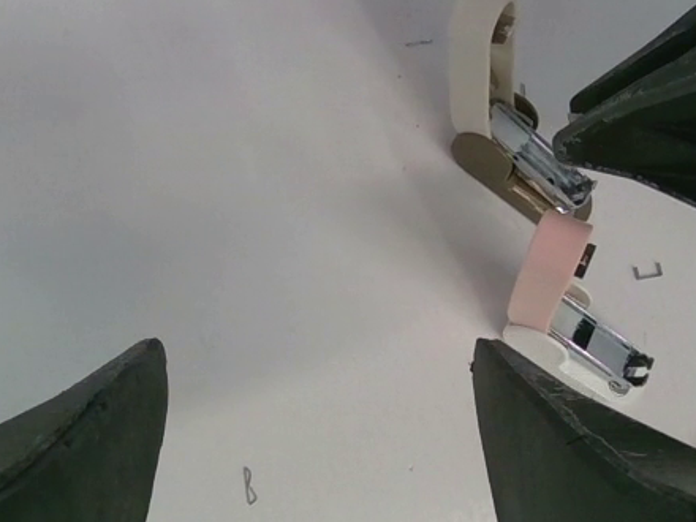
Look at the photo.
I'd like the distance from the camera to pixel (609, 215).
About 30.0 centimetres
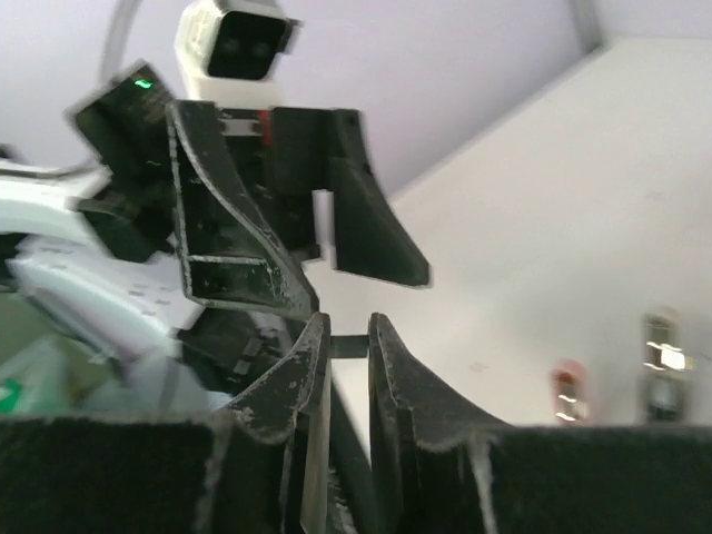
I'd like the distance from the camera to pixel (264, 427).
About 6.9 centimetres
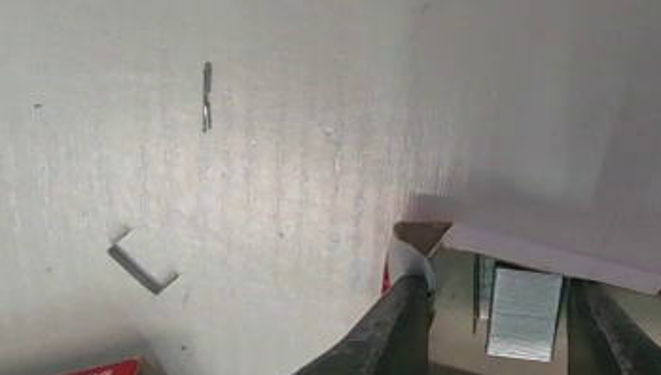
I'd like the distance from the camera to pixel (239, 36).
About 14.3 centimetres
